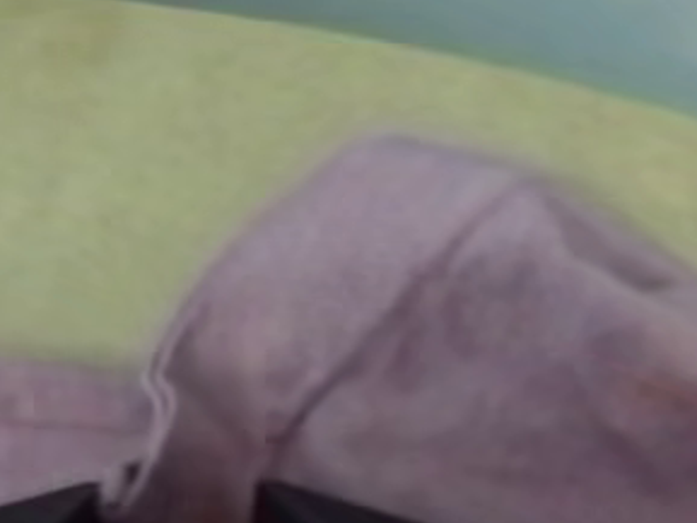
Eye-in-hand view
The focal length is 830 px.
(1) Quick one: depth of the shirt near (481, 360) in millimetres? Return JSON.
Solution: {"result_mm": 122}
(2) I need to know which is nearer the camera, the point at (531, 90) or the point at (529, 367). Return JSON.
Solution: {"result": "point at (529, 367)"}
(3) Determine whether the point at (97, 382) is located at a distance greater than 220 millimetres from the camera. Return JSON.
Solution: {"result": false}
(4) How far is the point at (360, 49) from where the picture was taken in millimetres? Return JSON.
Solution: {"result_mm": 177}
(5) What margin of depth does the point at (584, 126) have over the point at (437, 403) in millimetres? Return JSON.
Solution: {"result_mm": 52}
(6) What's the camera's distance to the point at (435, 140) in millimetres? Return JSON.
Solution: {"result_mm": 167}
